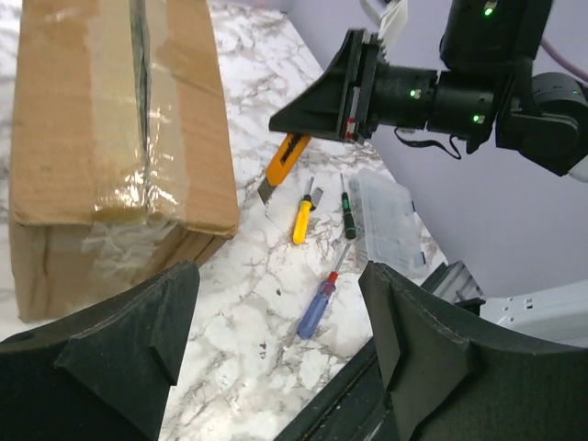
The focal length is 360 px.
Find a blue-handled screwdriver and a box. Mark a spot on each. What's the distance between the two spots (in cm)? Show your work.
Blue-handled screwdriver: pixel (309, 323), depth ≈ 49.8 cm
Box: pixel (123, 192), depth ≈ 21.9 cm
Offset in the image plane ≈ 19.9 cm
Depth offset = 49.8 − 21.9 = 27.9 cm
Distance = √(offset in the image plane² + depth offset²) = √(19.9² + 27.9²) = 34.3 cm
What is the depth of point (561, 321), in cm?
46.3
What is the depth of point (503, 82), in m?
0.294
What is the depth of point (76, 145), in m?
0.209
